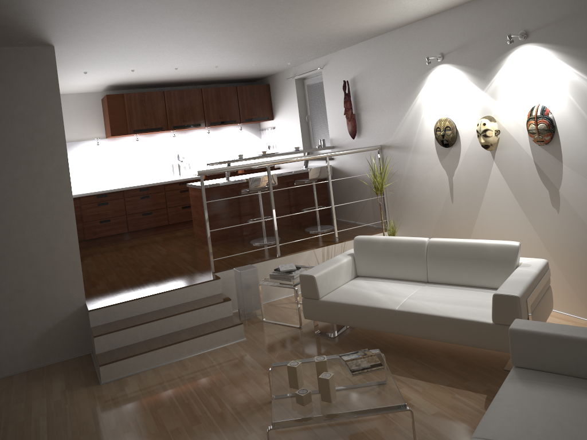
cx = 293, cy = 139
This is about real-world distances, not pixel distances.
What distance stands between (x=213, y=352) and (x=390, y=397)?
1.95m

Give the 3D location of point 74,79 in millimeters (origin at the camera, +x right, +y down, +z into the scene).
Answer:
(-2860, -788, 6547)

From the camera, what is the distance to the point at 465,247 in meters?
4.04

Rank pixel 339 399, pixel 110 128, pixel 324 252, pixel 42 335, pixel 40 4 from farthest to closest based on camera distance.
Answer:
1. pixel 110 128
2. pixel 324 252
3. pixel 42 335
4. pixel 40 4
5. pixel 339 399

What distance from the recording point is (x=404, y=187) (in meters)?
5.86

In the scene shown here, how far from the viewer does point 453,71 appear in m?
4.99

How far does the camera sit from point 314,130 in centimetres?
786

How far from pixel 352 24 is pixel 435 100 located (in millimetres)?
1183

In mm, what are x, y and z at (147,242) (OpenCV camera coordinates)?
(-2118, 1481, 7261)

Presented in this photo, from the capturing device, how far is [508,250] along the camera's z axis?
3.84m

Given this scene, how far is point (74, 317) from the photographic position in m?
4.52

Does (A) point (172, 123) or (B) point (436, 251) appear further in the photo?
(A) point (172, 123)

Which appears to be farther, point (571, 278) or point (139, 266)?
point (139, 266)

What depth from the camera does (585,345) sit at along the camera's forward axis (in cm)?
250

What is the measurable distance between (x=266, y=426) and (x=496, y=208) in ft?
9.37

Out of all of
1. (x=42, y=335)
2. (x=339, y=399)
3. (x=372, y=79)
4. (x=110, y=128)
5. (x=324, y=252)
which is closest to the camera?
(x=339, y=399)

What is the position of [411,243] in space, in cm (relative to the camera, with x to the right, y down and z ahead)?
(102, 90, 433)

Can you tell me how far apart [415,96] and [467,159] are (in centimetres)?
95

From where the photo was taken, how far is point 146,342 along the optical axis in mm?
4245

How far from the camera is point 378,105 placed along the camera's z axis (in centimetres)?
612

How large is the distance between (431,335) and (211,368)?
5.68ft

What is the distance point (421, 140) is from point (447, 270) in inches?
70.3
